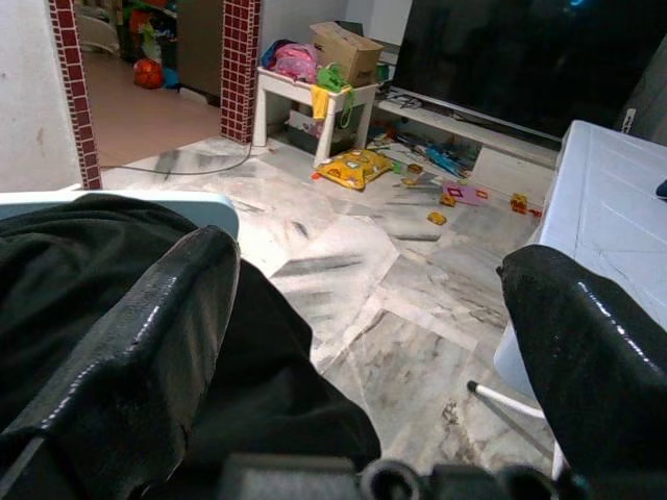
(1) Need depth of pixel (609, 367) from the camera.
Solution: Estimated at 0.065 metres.
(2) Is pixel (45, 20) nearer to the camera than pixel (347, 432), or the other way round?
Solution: Pretty sure it's pixel (347, 432).
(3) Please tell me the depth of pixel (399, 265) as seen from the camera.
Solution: Depth: 1.586 metres.
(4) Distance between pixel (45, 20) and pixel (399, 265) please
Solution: Around 1.329 metres, point to point.
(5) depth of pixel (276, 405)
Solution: Somewhere near 0.333 metres.
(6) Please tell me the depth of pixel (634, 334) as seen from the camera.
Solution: 0.064 metres.
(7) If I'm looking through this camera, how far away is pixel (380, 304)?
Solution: That's 1.389 metres.
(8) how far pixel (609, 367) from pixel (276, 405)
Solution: Somewhere around 0.299 metres.
